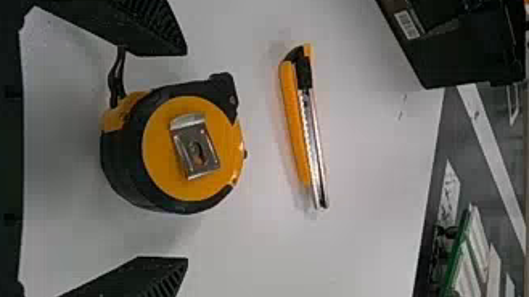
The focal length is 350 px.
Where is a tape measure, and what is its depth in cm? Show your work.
Pixel: (171, 143)
Endpoints: (104, 123), (245, 154)
Apparent size = sqrt((245 - 104)**2 + (154 - 123)**2) = 144 px
Actual size ~ 7.7 cm
Distance from the camera = focal length * actual size / apparent size = 350 * 7.7 / 144 = 18.7 cm
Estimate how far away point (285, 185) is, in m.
0.304
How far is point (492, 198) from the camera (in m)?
4.380
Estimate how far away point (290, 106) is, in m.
0.302
